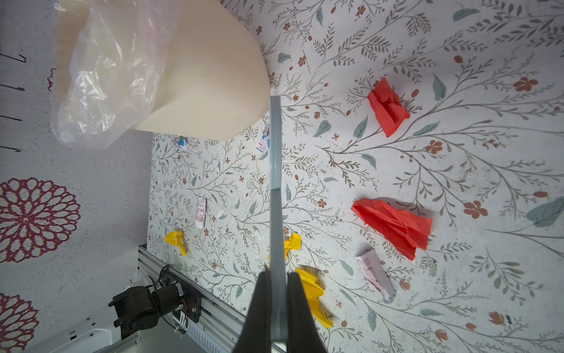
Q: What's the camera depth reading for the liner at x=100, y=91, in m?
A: 0.189 meters
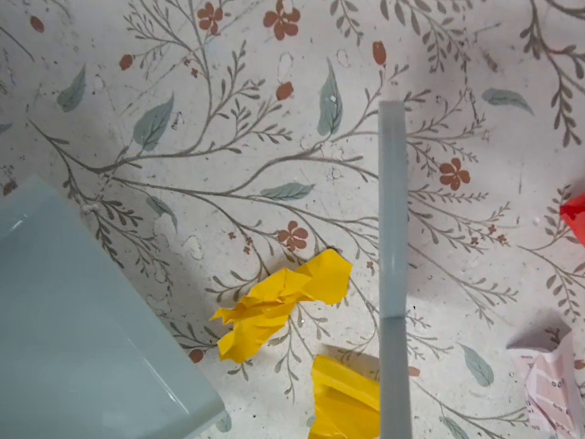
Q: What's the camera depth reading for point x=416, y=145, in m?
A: 0.218 meters
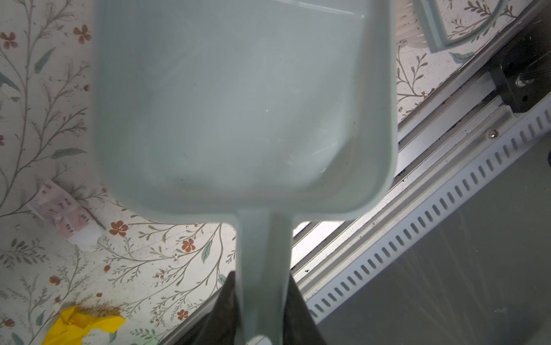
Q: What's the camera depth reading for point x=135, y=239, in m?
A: 0.221 meters
